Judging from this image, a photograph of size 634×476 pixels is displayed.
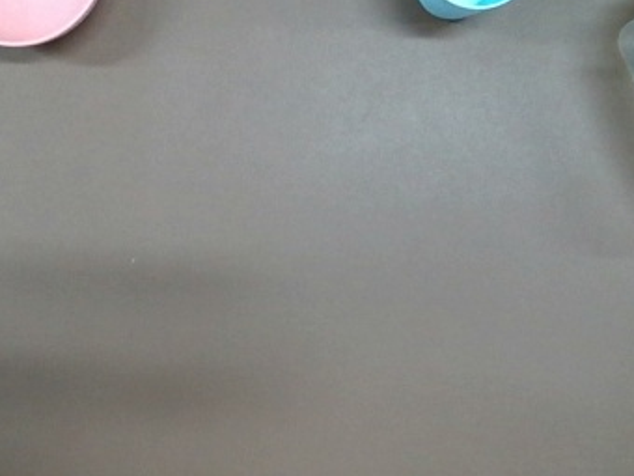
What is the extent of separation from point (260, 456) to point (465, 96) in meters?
0.327

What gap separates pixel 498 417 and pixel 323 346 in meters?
0.154

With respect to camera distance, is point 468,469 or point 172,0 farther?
point 468,469

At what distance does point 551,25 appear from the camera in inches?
22.20

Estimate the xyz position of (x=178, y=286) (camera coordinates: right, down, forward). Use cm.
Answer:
(-11.1, 3.9, 56.7)

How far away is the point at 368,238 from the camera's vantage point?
1.871ft

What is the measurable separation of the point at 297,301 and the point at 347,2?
22.8 centimetres

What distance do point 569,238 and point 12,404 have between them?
1.532 feet

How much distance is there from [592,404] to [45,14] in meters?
0.519

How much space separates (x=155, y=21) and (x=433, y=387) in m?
0.357

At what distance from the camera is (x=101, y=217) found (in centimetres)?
56.0

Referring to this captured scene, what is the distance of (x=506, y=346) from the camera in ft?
1.911

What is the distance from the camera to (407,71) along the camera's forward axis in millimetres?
562

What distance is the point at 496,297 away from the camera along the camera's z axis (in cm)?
57.9

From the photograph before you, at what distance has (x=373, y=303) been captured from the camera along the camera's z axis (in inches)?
22.63

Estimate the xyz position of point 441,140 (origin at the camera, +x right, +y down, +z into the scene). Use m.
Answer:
(0.093, -0.073, 0.567)

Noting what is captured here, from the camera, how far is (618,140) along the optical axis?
57.3 centimetres

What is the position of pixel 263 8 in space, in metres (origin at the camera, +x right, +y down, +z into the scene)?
(-0.041, -0.170, 0.553)

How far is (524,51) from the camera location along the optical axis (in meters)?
0.565

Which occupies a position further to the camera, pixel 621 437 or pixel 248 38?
pixel 621 437
